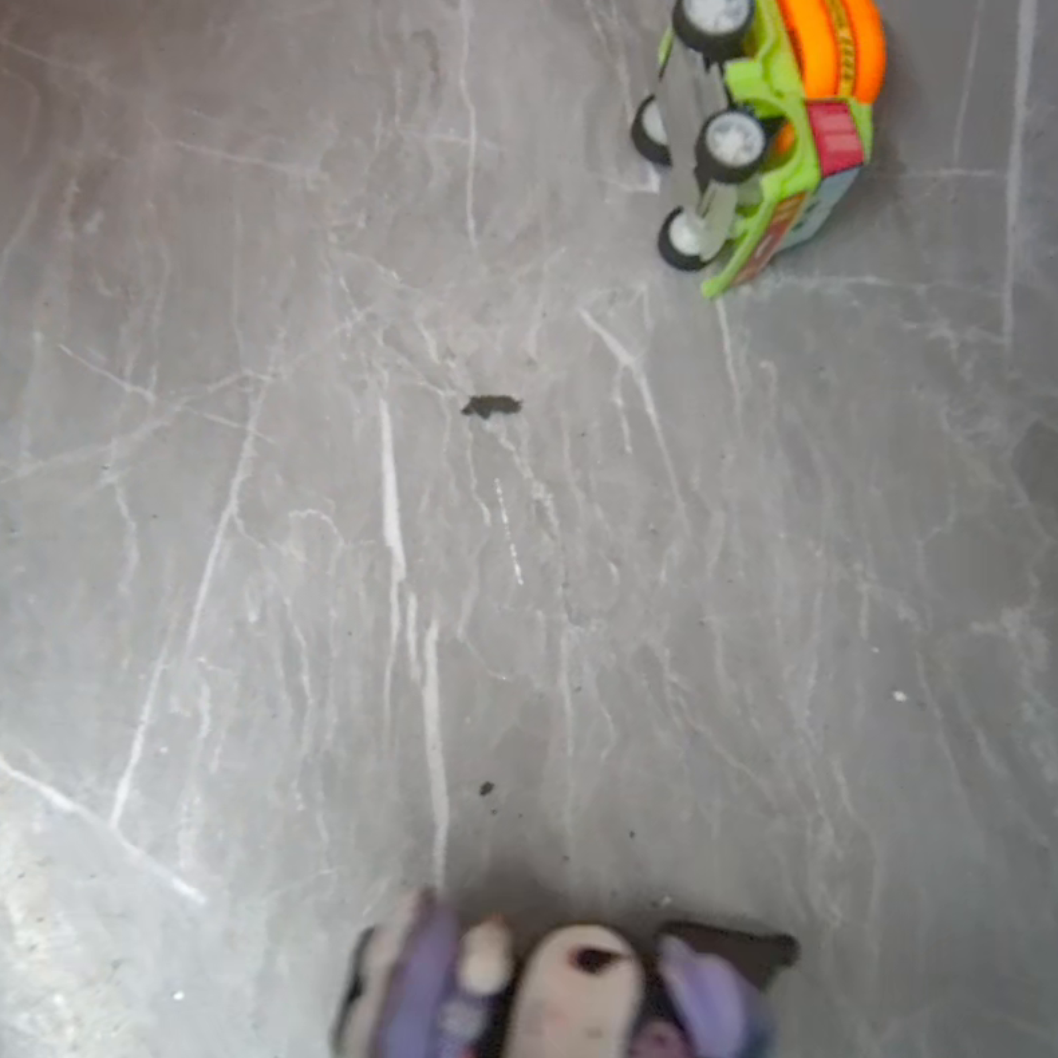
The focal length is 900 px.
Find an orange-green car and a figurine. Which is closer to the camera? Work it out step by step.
Orange-green car: pixel (773, 42), depth ≈ 15.1 cm
Figurine: pixel (559, 1046), depth ≈ 11.9 cm
Depths: 11.9 < 15.1
Answer: figurine
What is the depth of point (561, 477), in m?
0.166
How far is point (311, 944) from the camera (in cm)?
15.5
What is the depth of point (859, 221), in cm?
17.1
